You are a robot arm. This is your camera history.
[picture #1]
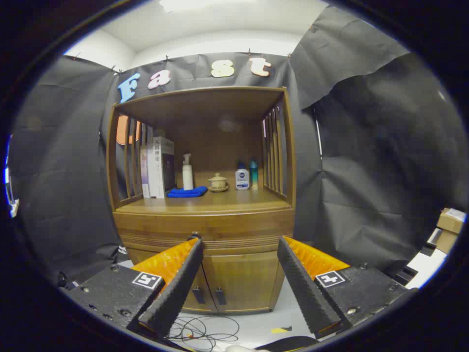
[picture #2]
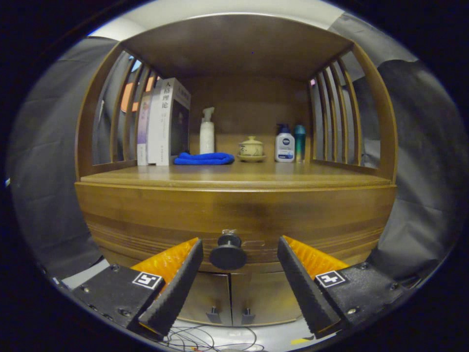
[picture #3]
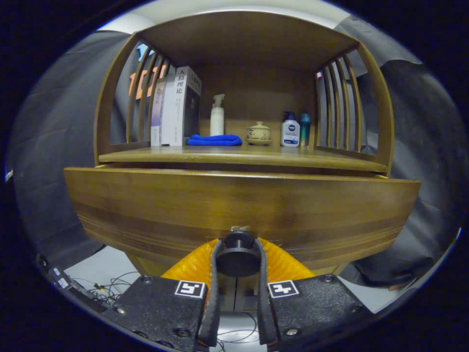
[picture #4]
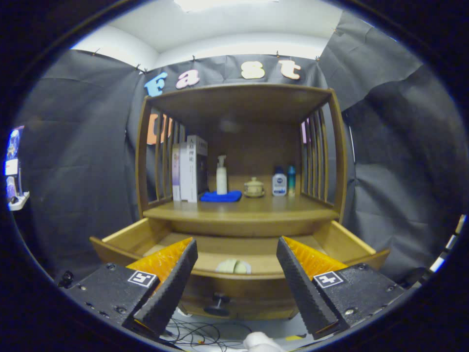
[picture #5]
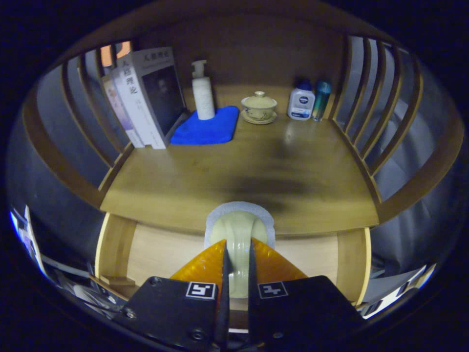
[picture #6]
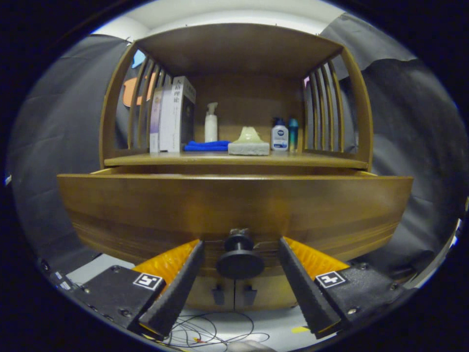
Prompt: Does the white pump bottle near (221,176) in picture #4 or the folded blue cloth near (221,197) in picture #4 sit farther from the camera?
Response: white pump bottle

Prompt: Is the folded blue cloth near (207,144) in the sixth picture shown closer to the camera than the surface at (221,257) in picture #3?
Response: Nope

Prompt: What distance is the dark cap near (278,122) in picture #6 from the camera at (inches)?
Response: 20.8

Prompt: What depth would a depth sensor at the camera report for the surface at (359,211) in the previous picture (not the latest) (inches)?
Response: 7.7

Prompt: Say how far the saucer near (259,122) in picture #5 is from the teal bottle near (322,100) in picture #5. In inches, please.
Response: 7.5

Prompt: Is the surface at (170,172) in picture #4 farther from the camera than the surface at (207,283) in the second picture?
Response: Yep

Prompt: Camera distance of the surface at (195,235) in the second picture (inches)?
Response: 6.6

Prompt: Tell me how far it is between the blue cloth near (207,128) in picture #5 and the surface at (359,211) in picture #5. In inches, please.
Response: 14.3

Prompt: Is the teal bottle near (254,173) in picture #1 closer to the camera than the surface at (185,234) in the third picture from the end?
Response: Nope

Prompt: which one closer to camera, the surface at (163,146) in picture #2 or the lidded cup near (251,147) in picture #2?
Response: surface at (163,146) in picture #2

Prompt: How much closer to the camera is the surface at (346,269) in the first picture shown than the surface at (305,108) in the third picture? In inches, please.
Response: 16.7

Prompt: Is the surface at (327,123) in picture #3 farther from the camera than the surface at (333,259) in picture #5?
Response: Yep

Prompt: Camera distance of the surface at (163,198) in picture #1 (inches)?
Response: 21.4

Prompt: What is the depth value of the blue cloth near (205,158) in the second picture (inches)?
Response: 14.6

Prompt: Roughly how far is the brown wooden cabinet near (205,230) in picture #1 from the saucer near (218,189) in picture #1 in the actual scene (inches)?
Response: 11.7

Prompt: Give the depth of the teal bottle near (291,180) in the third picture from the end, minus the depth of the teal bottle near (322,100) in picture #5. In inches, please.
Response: 13.5

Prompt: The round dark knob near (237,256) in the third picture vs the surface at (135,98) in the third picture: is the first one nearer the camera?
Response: Yep

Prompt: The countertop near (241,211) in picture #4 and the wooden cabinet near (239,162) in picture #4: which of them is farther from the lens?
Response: wooden cabinet

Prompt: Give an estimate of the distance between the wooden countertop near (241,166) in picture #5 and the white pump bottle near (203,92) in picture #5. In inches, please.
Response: 9.0

